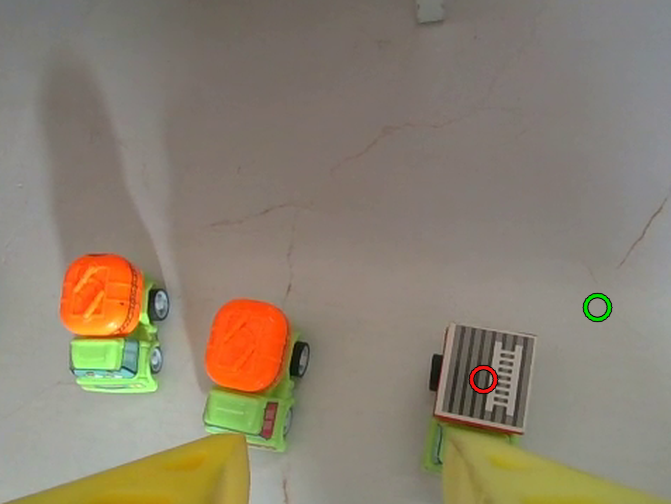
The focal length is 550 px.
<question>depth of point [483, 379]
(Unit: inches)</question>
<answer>6</answer>
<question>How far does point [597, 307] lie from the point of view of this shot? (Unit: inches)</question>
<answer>8</answer>
